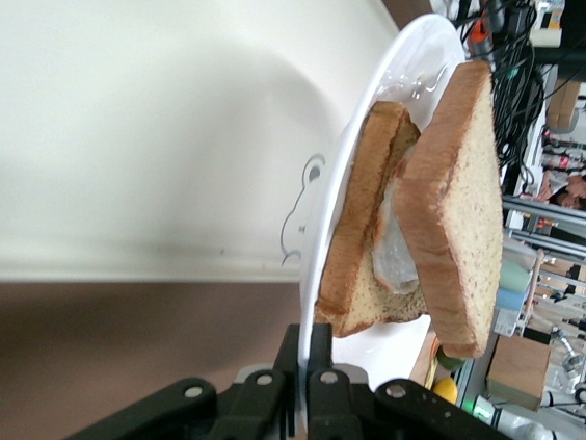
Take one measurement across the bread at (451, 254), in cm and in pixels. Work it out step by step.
Real size: about 12.3 cm
Edges: (438, 105), (461, 356)
Apparent size = sqrt((461 - 438)^2 + (356 - 105)^2) = 252 px
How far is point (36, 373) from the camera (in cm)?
19.1
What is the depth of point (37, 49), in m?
0.16
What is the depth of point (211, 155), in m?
0.25
